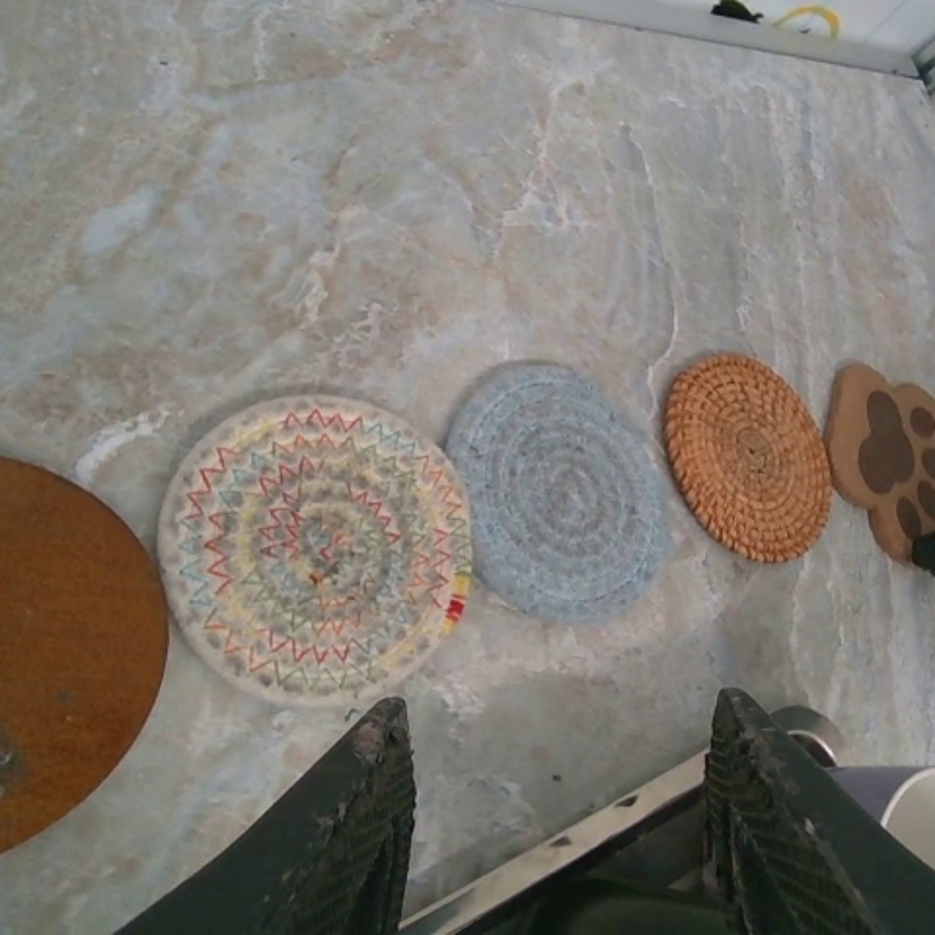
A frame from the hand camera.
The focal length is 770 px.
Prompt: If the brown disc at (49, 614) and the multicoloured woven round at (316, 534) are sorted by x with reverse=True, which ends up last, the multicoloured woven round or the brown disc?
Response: the brown disc

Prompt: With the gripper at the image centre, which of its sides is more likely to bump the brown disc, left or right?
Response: left

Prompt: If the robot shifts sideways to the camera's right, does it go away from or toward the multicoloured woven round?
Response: away from

